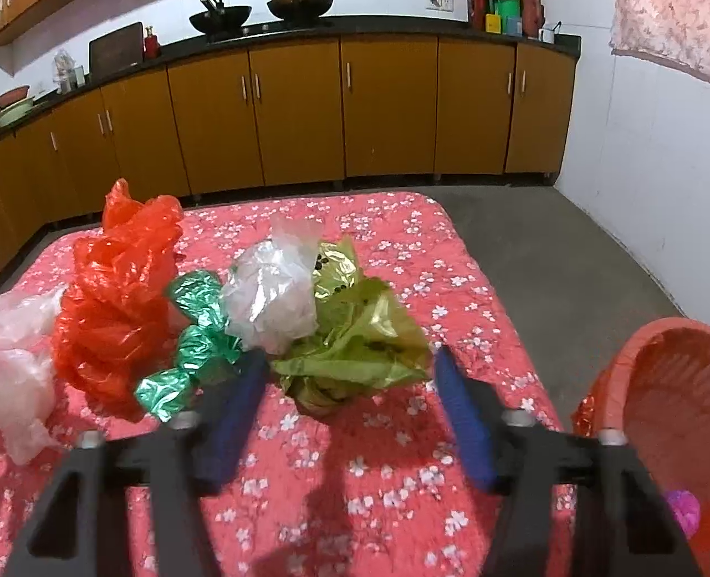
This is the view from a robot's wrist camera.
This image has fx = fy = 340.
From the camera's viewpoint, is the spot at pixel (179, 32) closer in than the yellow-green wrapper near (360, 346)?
no
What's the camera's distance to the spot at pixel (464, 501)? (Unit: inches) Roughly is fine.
5 inches
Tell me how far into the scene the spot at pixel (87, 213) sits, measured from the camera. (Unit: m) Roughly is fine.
1.44 metres
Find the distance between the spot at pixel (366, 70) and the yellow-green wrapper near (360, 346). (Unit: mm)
1409 millimetres
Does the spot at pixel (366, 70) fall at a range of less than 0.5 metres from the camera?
no
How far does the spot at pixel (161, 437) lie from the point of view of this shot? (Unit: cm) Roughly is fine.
6 centimetres
